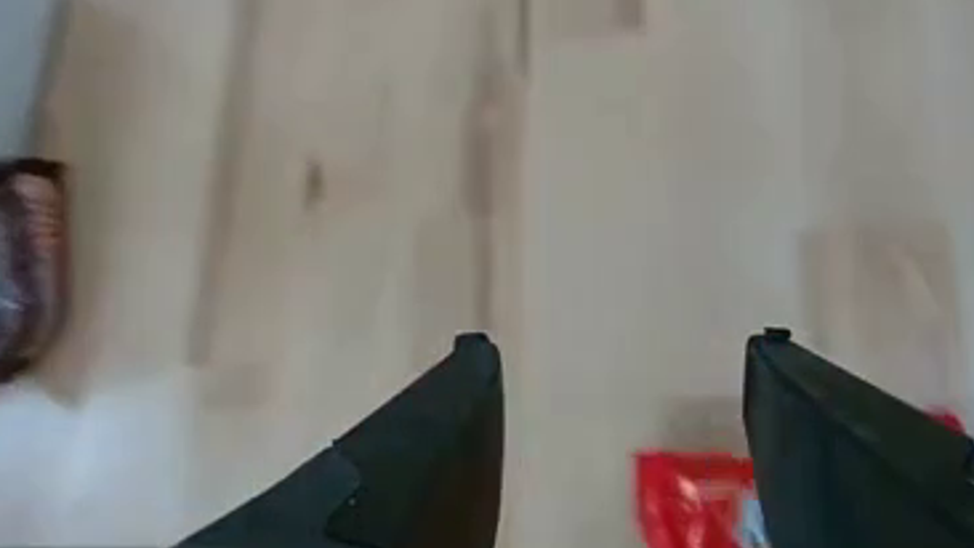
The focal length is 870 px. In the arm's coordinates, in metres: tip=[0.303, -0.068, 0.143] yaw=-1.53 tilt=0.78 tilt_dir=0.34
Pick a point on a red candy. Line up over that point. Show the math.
Red candy: pixel (709, 514)
Going straight down, the gripper lands at: (729, 476)
Error right in the image: about -0.005 m
Error up in the image: about -0.010 m
Image right, in the arm's axes = (cos(yaw), sin(yaw)) = (cos(-1.53), sin(-1.53)) = (0.041, -0.999)
Image up, in the arm's axes = (-sin(yaw), cos(yaw)) = (0.999, 0.041)
Move = error right * image right + error up * image up = -0.005 * (0.041, -0.999) + (-0.010) * (0.999, 0.041) = (-0.010, 0.005) m
Goal = tip + move = (0.303, -0.068) + (-0.010, 0.005) = (0.293, -0.063) m
Length of the move = sqrt((-0.010)^2 + 0.005^2) = 0.011 m
Lined up before moving (within 0.02 m)? 0.011 < 0.02, so yes
